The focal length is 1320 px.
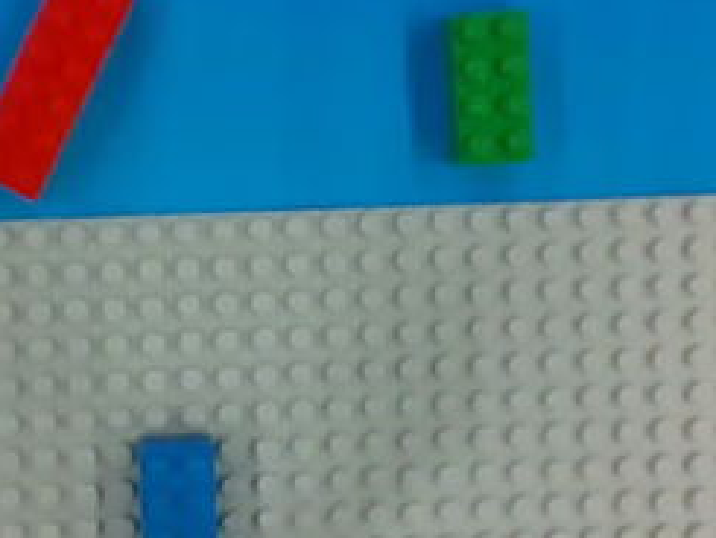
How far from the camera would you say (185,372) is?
11.07 inches

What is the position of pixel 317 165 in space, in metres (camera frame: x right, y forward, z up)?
(-0.009, 0.284, 0.022)

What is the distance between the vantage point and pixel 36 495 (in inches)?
10.99

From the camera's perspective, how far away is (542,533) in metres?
0.298

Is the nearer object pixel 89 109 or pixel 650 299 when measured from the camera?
pixel 89 109

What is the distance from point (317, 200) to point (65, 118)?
5.7 centimetres

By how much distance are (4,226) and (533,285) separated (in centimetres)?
11.5

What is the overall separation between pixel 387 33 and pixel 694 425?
0.360ft

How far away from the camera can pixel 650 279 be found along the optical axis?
0.297 metres

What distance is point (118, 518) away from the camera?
0.282m

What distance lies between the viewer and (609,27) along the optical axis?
0.292 metres

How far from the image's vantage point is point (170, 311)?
28.1cm

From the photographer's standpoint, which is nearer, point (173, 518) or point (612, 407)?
point (173, 518)

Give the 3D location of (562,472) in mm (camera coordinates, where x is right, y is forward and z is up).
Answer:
(45, 297, -45)

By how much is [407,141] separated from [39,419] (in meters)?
0.099

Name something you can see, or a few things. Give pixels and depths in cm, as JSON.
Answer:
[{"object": "red block", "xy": [54, 77], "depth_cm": 26.3}, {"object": "green block", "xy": [489, 89], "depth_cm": 28.0}, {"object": "blue Lego block", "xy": [179, 510], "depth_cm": 27.7}]

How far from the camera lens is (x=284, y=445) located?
0.287 m
